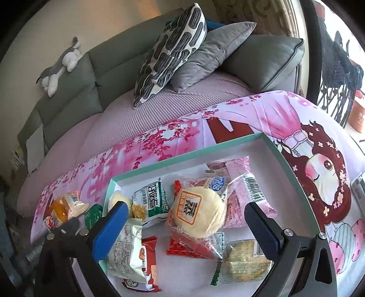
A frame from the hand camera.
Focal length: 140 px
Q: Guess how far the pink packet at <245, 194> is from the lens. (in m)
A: About 0.14 meters.
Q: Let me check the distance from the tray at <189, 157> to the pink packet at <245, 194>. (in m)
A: Straight line: 0.11 meters.
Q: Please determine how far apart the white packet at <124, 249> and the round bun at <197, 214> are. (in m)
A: Around 0.10 meters, point to point.
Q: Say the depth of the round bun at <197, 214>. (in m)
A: The round bun at <197, 214> sits about 0.12 meters away.
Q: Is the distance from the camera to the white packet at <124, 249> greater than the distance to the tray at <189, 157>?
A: No.
